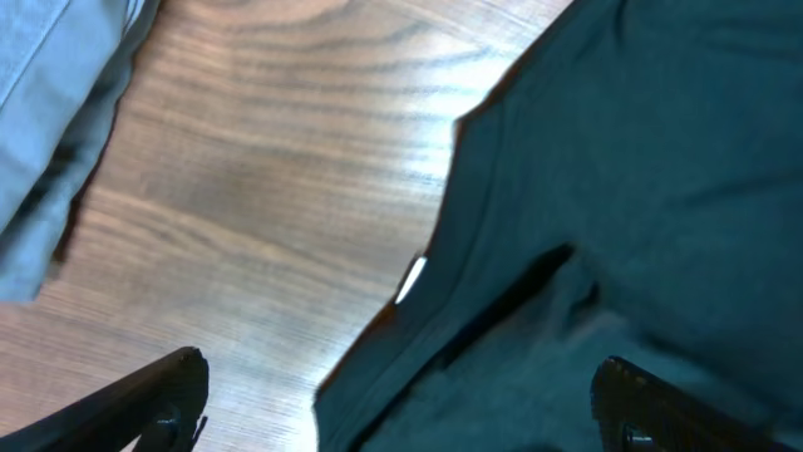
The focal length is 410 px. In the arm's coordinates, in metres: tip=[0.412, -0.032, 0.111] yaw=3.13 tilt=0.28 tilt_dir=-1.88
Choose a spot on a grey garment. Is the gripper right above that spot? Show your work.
Grey garment: pixel (70, 42)
Where the gripper would land: (382, 248)
Gap right in the picture ≈ -0.107 m
Gap up in the picture ≈ 0.085 m
Picture right, in the arm's axes = (cos(yaw), sin(yaw)) = (cos(3.13), sin(3.13)) = (-1.000, 0.012)
Picture up, in the arm's axes = (-sin(yaw), cos(yaw)) = (-0.012, -1.000)
Move = gap right · picture right + gap up · picture up = -0.107 · (-1.000, 0.012) + 0.085 · (-0.012, -1.000) = (0.106, -0.086) m
New position = tip + move = (0.412, -0.032) + (0.106, -0.086) = (0.518, -0.118) m
Length of the move = √(0.106² + (-0.086)²) = 0.136 m
Lined up (within 0.02 m)? 0.136 ≥ 0.02, so no
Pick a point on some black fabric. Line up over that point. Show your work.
Black fabric: pixel (629, 158)
Where the gripper would land: (382, 248)
Gap right in the picture ≈ 0.125 m
Gap up in the picture ≈ 0.047 m
Picture right, in the arm's axes = (cos(yaw), sin(yaw)) = (cos(3.13), sin(3.13)) = (-1.000, 0.012)
Picture up, in the arm's axes = (-sin(yaw), cos(yaw)) = (-0.012, -1.000)
Move = gap right · picture right + gap up · picture up = 0.125 · (-1.000, 0.012) + 0.047 · (-0.012, -1.000) = (-0.126, -0.045) m
New position = tip + move = (0.412, -0.032) + (-0.126, -0.045) = (0.286, -0.077) m
Length of the move = √((-0.126)² + (-0.045)²) = 0.134 m
Lined up already (within 0.02 m)? 0.134 ≥ 0.02, so no
